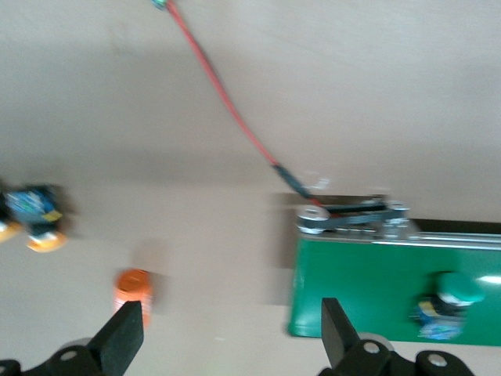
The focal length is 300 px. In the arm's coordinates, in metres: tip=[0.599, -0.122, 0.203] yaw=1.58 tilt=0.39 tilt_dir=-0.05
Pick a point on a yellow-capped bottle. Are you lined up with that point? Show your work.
Yellow-capped bottle: at (35, 218)
Spot straight below the gripper: (247, 160)
Gap right in the picture ≈ -0.255 m
Gap up in the picture ≈ -0.059 m
Picture right, in the arm's axes = (cos(yaw), sin(yaw)) = (cos(1.58), sin(1.58)) = (-0.009, 1.000)
Picture up, in the arm's axes = (-sin(yaw), cos(yaw)) = (-1.000, -0.009)
Move = gap right * picture right + gap up * picture up = -0.255 * (-0.009, 1.000) + (-0.059) * (-1.000, -0.009) = (0.061, -0.254) m
Goal = tip + move = (0.599, -0.122) + (0.061, -0.254) = (0.660, -0.376) m
Length of the move = sqrt(0.061^2 + (-0.254)^2) = 0.261 m
Lined up (within 0.02 m)? 0.261 >= 0.02, so no
